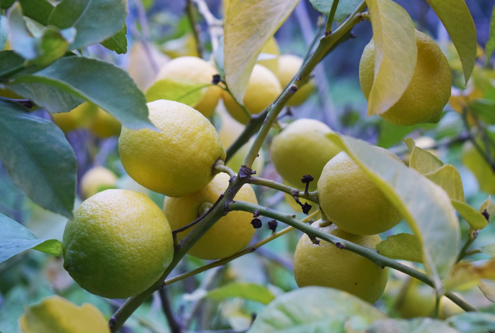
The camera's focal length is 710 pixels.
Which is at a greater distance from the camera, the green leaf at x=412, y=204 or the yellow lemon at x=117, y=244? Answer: The yellow lemon lies farther out.
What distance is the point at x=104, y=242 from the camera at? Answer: 452 mm.
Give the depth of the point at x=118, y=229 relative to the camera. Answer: Around 456 mm.
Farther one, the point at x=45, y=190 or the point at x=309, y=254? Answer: It's the point at x=309, y=254.
